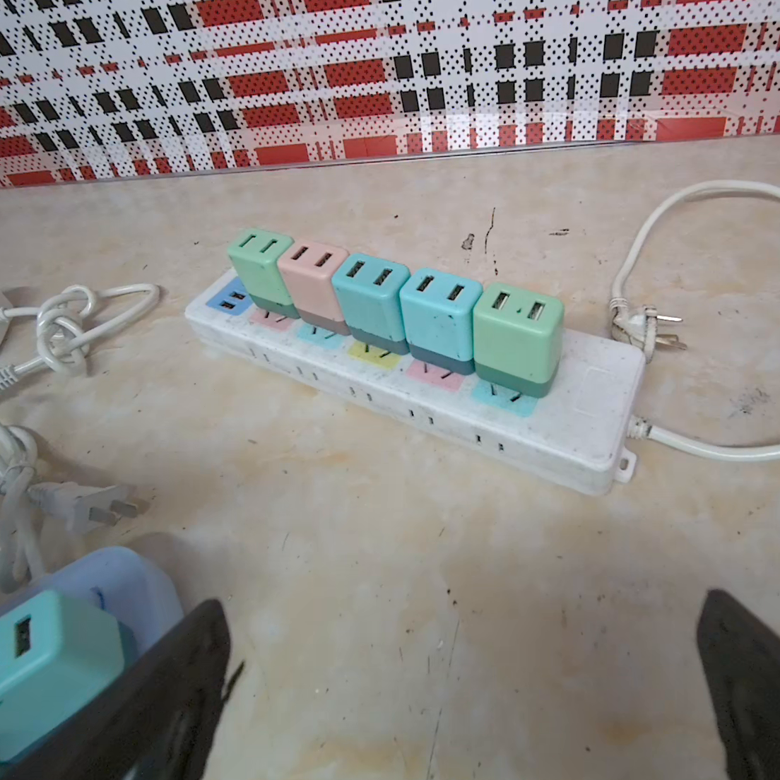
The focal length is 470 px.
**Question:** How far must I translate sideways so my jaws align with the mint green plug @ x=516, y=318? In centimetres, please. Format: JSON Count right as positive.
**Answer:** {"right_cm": 2.8}

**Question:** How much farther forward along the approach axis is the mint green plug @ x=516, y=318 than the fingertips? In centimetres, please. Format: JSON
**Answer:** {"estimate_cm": 14.4}

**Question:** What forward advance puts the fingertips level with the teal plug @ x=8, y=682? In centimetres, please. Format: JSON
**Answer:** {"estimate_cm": 2.5}

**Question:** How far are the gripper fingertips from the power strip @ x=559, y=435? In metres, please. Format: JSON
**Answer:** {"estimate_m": 0.147}

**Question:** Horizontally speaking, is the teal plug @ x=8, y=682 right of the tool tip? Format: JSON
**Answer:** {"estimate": false}

